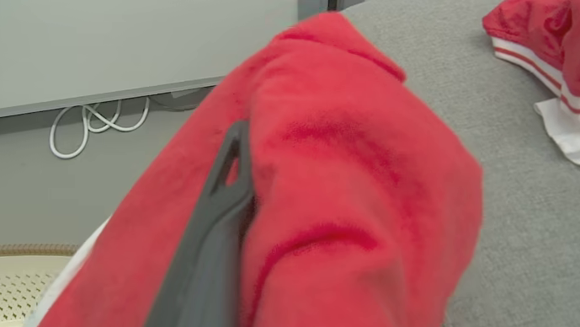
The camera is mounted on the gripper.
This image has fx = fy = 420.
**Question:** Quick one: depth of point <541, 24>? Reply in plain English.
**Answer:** 29cm.

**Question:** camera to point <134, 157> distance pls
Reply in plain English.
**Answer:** Somewhere near 75cm.

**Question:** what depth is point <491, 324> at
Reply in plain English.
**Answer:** About 22cm from the camera.

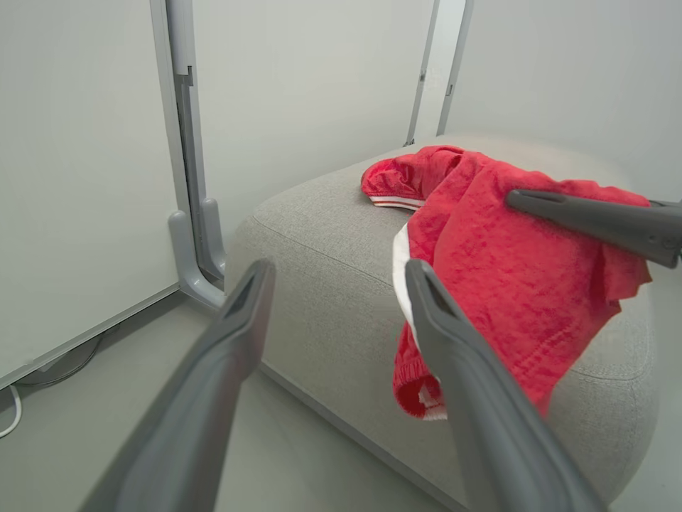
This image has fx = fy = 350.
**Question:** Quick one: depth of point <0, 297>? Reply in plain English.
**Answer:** 49cm.

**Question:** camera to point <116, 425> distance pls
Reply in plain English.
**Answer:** Somewhere near 57cm.

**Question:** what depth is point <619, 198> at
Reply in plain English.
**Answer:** About 16cm from the camera.

